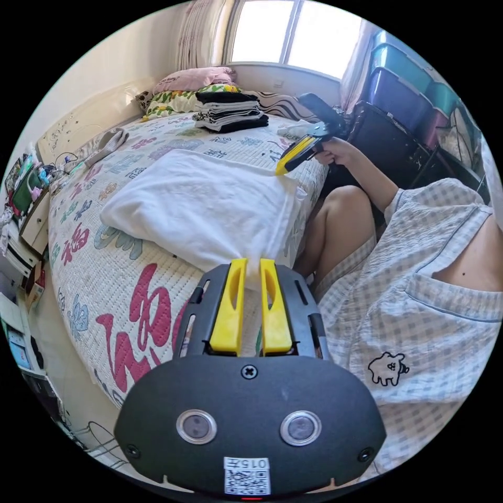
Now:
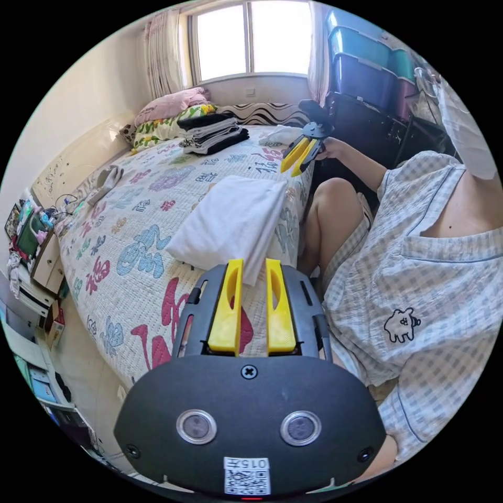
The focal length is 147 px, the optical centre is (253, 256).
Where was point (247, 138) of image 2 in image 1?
[265, 125]
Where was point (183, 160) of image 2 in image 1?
[192, 133]
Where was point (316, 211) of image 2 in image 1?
[325, 216]
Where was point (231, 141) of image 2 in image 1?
[249, 125]
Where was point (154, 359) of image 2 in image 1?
[117, 357]
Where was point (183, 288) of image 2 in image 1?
[159, 279]
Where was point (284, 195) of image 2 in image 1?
[295, 191]
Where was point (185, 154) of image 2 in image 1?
[196, 128]
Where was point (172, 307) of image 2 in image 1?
[143, 300]
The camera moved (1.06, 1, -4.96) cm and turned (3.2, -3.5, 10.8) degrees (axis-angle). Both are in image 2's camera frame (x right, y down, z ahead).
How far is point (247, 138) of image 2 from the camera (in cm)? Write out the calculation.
In image 1: (265, 125)
Lens distortion: too large to triangulate
Estimated depth ≈ 67.4 cm
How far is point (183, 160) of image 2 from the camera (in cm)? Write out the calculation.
In image 1: (192, 133)
Lens distortion: too large to triangulate
Estimated depth ≈ 55.8 cm
